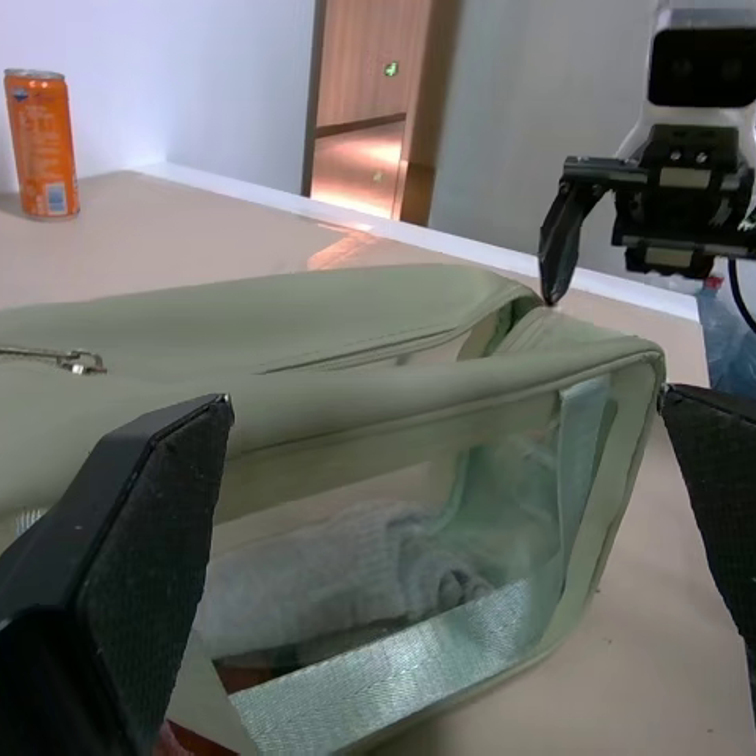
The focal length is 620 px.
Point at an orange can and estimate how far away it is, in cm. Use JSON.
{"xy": [37, 93], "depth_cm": 59.7}
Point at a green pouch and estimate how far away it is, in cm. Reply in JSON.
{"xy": [426, 410], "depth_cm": 16.6}
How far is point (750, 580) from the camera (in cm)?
7.8
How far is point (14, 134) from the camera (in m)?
0.624
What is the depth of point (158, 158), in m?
0.973
